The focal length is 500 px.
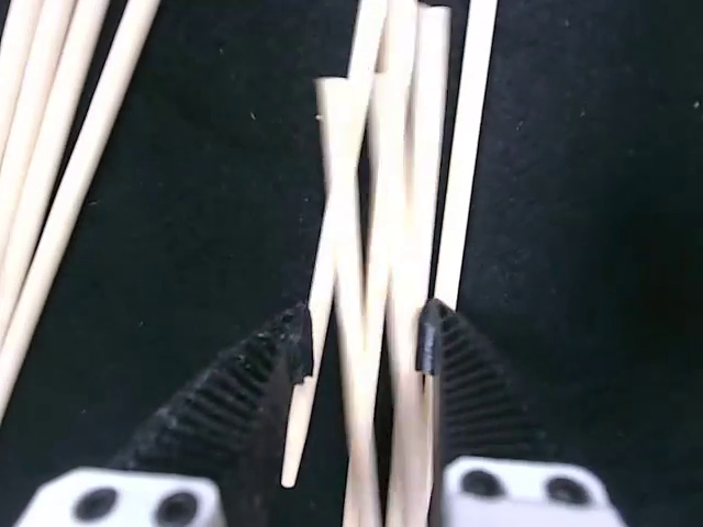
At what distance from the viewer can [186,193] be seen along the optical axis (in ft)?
0.416

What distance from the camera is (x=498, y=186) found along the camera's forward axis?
0.126m

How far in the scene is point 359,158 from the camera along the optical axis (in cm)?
12.5

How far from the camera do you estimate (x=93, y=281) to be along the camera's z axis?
5.20 inches

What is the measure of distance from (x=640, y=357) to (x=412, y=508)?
77mm

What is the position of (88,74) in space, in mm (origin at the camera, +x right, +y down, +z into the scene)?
(-62, -44, 121)

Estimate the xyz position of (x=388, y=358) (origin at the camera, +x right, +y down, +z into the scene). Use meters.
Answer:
(0.012, 0.028, 0.138)

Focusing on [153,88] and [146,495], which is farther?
[153,88]

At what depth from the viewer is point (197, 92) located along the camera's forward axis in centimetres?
12.1

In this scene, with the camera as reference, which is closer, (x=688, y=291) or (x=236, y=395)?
(x=236, y=395)

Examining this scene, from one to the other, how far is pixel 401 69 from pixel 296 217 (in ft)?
0.146

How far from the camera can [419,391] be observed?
0.452ft

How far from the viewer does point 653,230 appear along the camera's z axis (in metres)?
0.128

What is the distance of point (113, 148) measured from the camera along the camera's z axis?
125mm

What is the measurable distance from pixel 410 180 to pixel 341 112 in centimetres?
2.4

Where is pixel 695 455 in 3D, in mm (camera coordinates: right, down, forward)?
(103, 58, 145)

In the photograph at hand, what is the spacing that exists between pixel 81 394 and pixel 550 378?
0.130m

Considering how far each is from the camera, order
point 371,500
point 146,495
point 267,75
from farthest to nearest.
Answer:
point 371,500
point 267,75
point 146,495

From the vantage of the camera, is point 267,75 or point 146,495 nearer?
point 146,495

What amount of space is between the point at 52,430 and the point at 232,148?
3.77 inches

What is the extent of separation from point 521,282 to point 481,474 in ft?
0.216

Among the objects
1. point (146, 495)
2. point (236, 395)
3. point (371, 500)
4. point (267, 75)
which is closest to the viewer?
point (146, 495)

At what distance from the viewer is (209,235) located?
0.425 feet
